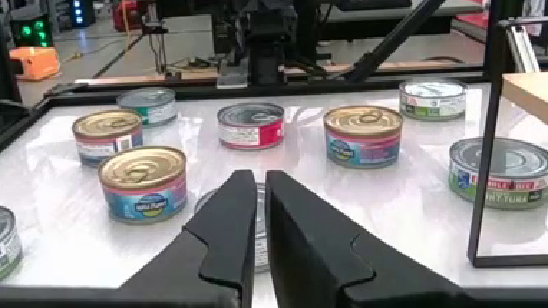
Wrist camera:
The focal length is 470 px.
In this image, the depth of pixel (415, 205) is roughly 44.1 cm.
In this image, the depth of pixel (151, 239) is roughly 39.9 cm.
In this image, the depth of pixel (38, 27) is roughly 435.3 cm.
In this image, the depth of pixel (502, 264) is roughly 36.6 cm.
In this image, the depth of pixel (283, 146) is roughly 56.3 cm.
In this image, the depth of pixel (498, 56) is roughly 73.2 cm.
